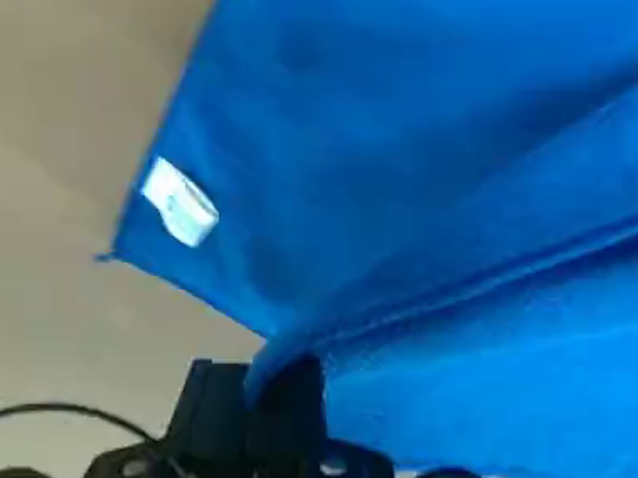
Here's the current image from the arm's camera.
To reach the blue towel at 500,113, does the small white tag need to go left or right, judging by the image?
Right.
Is the blue towel at 500,113 located up or down from the small white tag, as seen in the picture?
Up.
